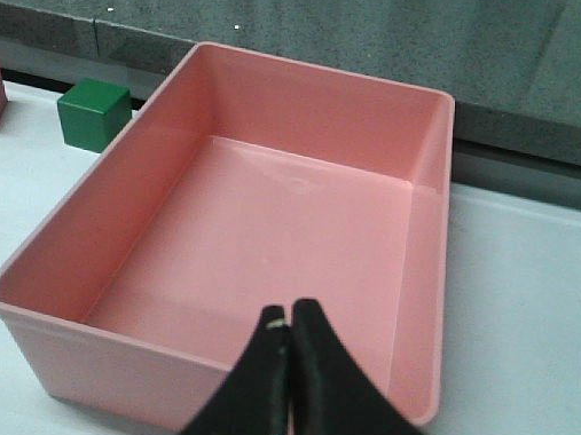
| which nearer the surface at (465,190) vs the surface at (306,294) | The surface at (306,294). |
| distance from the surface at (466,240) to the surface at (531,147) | 0.107 meters. |
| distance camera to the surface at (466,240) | 0.516 meters. |
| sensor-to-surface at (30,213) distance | 0.480 meters. |
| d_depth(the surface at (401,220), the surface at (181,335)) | 0.117 meters. |
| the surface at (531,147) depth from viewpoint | 0.523 meters. |
